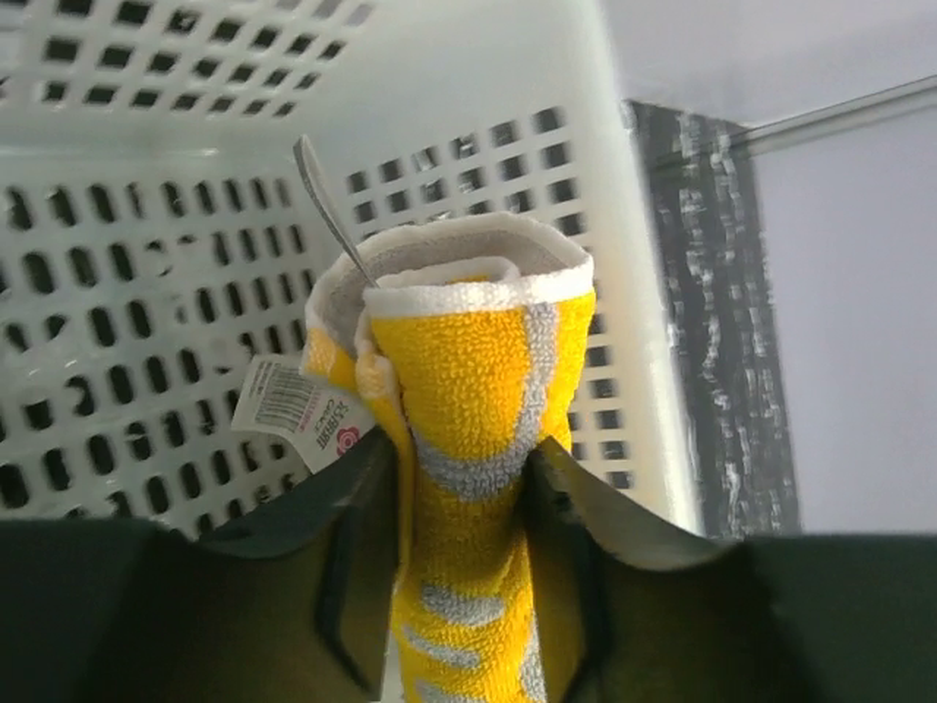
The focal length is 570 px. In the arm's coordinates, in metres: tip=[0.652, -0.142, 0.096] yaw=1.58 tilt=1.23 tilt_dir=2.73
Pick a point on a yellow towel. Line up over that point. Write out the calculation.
Yellow towel: pixel (460, 352)
Where the gripper would land: (309, 435)
Offset right in the picture ≈ -0.033 m, after correcting for the viewing angle (in raw pixels, the point is right of the landing spot)
Offset up in the picture ≈ 0.013 m
Picture right, in the arm's axes = (cos(yaw), sin(yaw)) = (cos(1.58), sin(1.58)) = (-0.009, 1.000)
Picture up, in the arm's axes = (-sin(yaw), cos(yaw)) = (-1.000, -0.009)
Move = offset right · picture right + offset up · picture up = -0.033 · (-0.009, 1.000) + 0.013 · (-1.000, -0.009) = (-0.013, -0.033) m
New position = tip + move = (0.652, -0.142) + (-0.013, -0.033) = (0.639, -0.175) m
Distance to move = √((-0.013)² + (-0.033)²) = 0.035 m
Already lined up (within 0.02 m)? 0.035 ≥ 0.02, so no
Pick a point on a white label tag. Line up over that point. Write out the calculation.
White label tag: pixel (284, 403)
Where the gripper would land: (309, 435)
Offset right in the picture ≈ -0.022 m
Offset up in the picture ≈ 0.008 m
Picture right, in the arm's axes = (cos(yaw), sin(yaw)) = (cos(1.58), sin(1.58)) = (-0.009, 1.000)
Picture up, in the arm's axes = (-sin(yaw), cos(yaw)) = (-1.000, -0.009)
Move = offset right · picture right + offset up · picture up = -0.022 · (-0.009, 1.000) + 0.008 · (-1.000, -0.009) = (-0.008, -0.022) m
New position = tip + move = (0.652, -0.142) + (-0.008, -0.022) = (0.644, -0.164) m
Distance to move = √((-0.008)² + (-0.022)²) = 0.023 m
Already lined up (within 0.02 m)? 0.023 ≥ 0.02, so no
